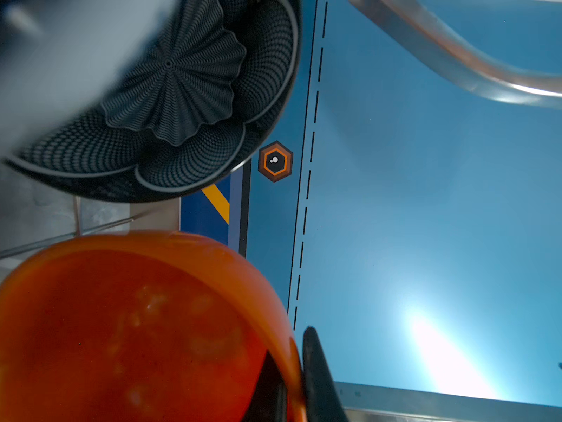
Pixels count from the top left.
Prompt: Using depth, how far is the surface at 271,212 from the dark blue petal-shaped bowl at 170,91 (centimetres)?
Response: 20.8 cm

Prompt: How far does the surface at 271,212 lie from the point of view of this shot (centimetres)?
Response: 31.5 cm

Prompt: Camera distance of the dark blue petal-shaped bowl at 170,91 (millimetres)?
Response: 120 mm

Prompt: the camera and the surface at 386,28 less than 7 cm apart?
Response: no

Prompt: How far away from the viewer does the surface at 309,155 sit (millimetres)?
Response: 295 mm

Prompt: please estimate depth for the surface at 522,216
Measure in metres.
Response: 0.277 m

